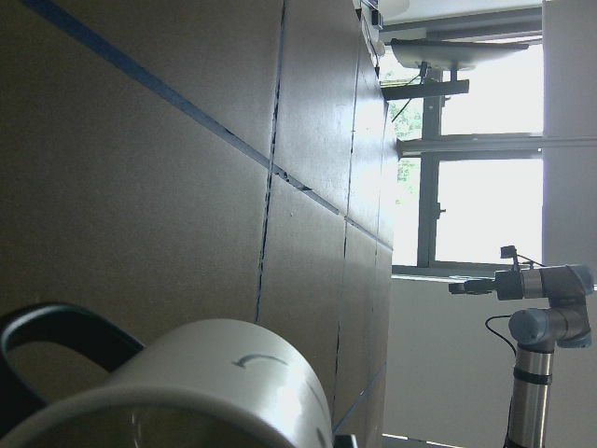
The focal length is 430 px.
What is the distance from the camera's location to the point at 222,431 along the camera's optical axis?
0.14 metres

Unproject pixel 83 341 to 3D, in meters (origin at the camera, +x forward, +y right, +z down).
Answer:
(0.135, -0.067, 0.036)

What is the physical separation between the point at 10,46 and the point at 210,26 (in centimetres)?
18.0

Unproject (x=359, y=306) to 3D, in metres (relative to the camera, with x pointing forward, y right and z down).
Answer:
(0.988, 0.139, 0.184)

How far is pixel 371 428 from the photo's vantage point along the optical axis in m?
1.22

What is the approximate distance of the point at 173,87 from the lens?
29.8 centimetres

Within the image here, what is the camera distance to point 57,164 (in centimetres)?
21.3

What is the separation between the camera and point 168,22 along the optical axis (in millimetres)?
291

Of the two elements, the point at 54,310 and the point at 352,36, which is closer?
the point at 54,310

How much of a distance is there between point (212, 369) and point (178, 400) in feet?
0.04

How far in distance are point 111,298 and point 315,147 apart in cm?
41.7

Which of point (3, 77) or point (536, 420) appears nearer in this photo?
point (3, 77)

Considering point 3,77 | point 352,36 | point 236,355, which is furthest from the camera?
point 352,36

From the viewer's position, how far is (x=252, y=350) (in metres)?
0.12

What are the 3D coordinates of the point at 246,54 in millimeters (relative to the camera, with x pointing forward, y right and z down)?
(401, -48, -159)

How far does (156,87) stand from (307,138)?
31.5 centimetres

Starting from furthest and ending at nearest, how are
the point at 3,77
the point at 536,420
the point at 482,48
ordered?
1. the point at 482,48
2. the point at 536,420
3. the point at 3,77

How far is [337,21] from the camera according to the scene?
69.7cm

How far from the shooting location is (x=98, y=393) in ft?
0.29

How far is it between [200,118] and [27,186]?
0.509ft

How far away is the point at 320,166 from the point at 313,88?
11.2 cm

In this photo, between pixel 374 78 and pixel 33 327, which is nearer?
pixel 33 327

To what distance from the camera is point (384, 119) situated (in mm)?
1217
